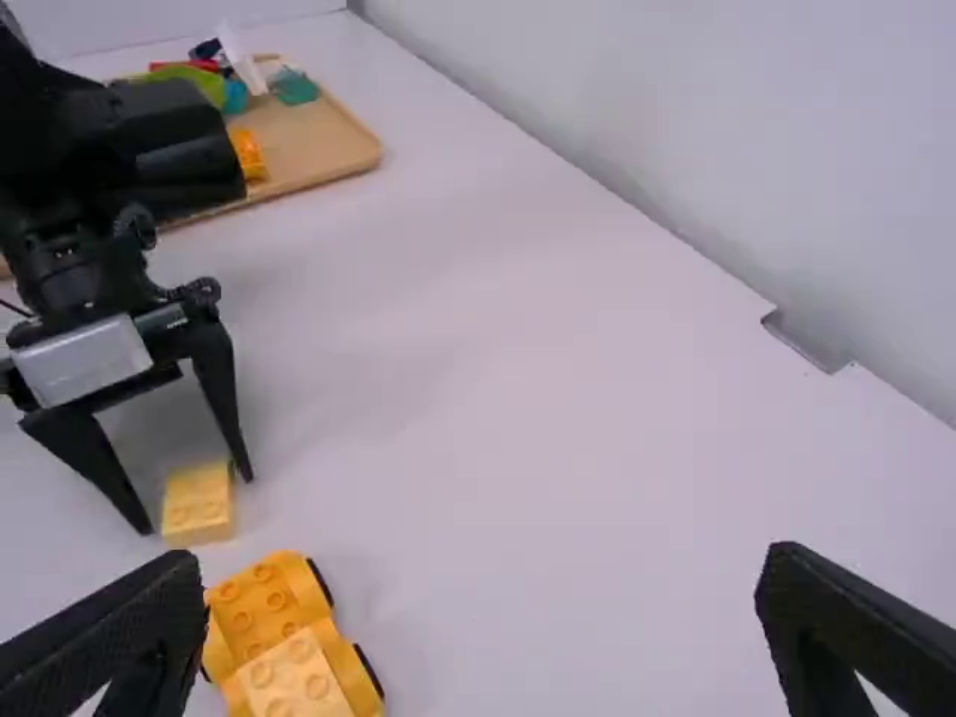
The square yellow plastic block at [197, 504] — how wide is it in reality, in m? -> about 0.034 m
